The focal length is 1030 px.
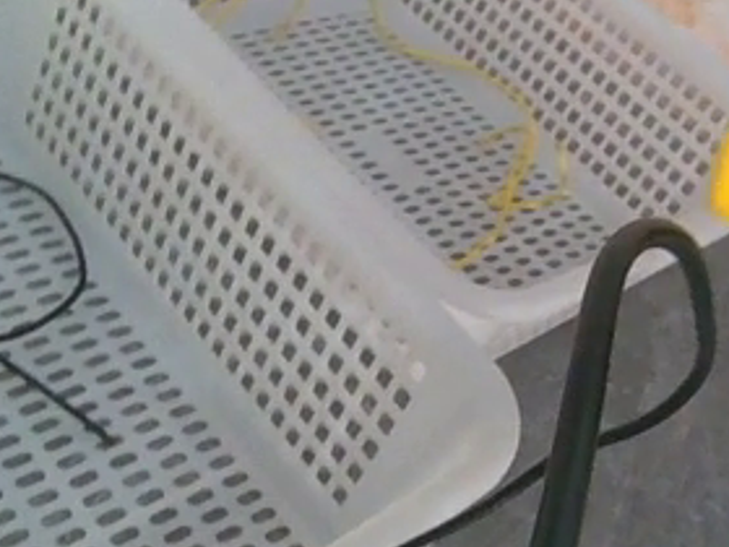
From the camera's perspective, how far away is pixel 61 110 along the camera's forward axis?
0.485 metres

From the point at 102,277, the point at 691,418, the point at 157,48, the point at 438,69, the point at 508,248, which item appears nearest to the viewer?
the point at 157,48

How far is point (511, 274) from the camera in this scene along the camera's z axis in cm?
53.2

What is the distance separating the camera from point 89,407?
16.50 inches

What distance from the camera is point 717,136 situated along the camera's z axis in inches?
21.20

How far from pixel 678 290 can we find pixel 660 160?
2.94 inches

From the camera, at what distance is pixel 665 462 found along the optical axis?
476 millimetres

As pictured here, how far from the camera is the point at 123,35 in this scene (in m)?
0.447

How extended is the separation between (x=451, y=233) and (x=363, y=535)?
273 millimetres

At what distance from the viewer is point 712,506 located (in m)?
0.463

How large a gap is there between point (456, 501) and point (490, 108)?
370 millimetres

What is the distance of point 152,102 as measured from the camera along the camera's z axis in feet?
1.438

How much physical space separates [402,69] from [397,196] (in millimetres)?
122

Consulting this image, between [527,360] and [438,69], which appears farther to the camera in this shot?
[438,69]

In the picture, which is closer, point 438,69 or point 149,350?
point 149,350

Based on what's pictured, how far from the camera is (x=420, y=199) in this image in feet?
1.826

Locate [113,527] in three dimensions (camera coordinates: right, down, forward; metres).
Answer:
(-0.090, 0.092, 0.385)

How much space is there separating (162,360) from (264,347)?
5.3cm

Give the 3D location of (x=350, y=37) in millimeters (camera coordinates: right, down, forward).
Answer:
(-7, -146, 649)

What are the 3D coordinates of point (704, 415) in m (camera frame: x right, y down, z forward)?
(0.173, 0.072, 0.503)

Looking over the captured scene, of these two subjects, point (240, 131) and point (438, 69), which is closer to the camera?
point (240, 131)

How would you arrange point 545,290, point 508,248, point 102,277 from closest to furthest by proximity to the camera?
1. point 545,290
2. point 102,277
3. point 508,248

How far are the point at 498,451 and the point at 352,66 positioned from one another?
360 millimetres
